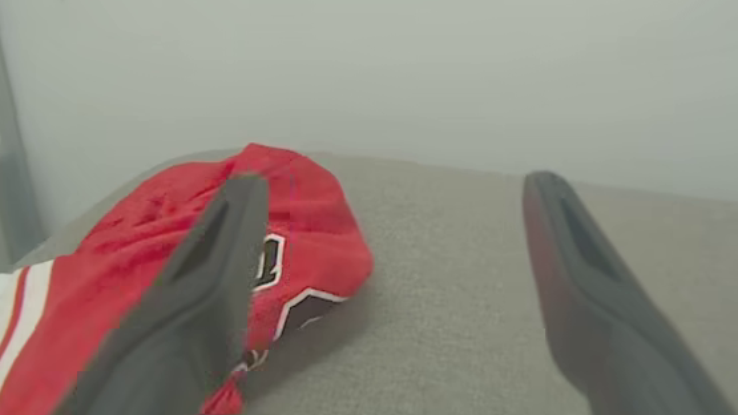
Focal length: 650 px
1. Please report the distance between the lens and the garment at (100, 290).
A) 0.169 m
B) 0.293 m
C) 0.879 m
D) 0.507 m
B) 0.293 m
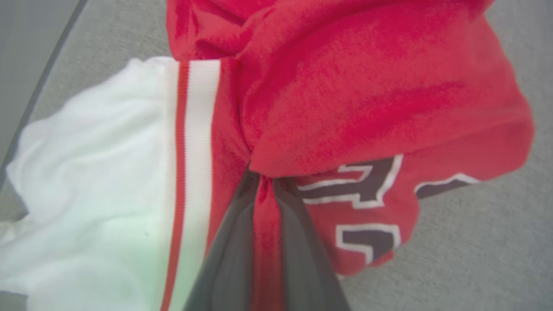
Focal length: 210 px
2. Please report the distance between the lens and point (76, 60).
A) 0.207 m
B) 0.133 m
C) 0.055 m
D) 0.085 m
B) 0.133 m
